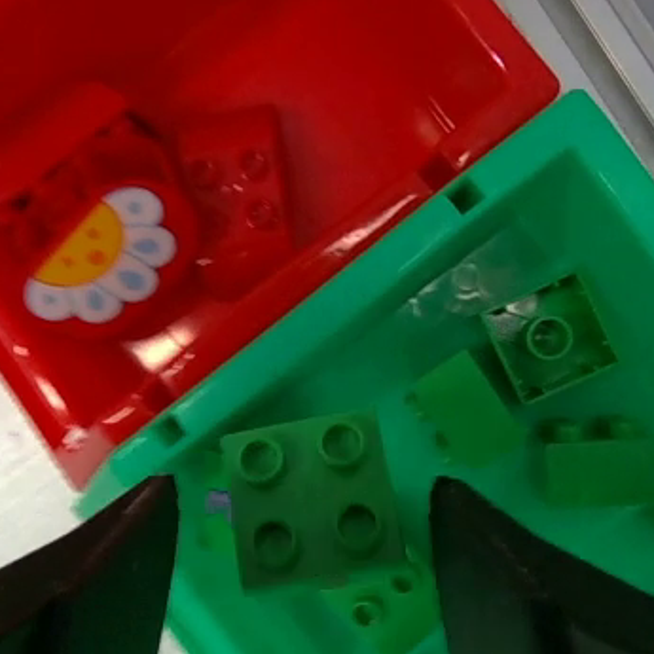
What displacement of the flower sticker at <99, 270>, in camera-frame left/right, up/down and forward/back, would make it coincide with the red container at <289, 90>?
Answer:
right by 5.7 cm, up by 6.5 cm, forward by 2.4 cm
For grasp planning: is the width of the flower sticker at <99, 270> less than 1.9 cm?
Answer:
no
